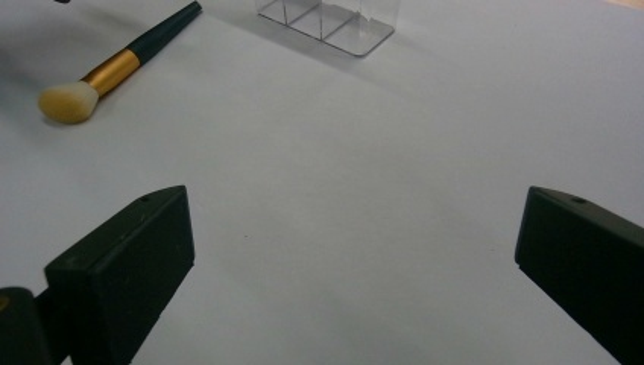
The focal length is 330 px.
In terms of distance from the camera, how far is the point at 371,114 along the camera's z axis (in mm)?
240

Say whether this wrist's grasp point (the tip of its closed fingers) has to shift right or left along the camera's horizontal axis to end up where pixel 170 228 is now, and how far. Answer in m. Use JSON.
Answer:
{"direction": "left", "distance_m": 0.045}

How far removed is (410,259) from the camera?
17.8cm

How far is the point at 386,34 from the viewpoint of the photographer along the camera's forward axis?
28.7 centimetres

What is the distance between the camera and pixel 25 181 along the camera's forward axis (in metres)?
0.215

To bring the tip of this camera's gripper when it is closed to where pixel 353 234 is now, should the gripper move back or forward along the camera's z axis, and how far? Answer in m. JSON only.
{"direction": "forward", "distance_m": 0.074}

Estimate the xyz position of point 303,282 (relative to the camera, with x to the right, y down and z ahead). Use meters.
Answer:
(-0.010, 0.052, 0.172)

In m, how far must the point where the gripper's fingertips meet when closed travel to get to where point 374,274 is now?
0.076

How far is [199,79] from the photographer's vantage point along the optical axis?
268 mm

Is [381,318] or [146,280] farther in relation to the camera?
[381,318]

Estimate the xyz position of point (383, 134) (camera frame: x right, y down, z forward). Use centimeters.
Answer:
(4.3, -3.3, 22.9)

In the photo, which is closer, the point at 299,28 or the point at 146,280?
the point at 146,280

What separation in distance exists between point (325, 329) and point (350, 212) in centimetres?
6.6

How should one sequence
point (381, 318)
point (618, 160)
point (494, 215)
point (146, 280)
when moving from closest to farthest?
point (146, 280)
point (381, 318)
point (494, 215)
point (618, 160)

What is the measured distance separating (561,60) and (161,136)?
0.322 meters

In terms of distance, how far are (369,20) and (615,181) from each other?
0.200 m

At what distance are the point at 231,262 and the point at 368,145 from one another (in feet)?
0.376

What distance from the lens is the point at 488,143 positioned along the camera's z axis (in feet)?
0.730

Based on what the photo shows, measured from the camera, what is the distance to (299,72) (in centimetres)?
27.0

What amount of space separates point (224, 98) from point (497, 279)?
8.62 inches

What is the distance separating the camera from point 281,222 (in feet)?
0.629

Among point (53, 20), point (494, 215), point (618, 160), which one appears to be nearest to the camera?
point (494, 215)

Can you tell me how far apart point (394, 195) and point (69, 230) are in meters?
0.194

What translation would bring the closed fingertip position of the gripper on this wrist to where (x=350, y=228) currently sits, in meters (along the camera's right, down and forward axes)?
(0.008, 0.020, 0.076)

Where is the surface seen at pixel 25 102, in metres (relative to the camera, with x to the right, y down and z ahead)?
(-0.234, -0.063, 0.259)

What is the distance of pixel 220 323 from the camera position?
0.529 feet

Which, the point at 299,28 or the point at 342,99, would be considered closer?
the point at 342,99
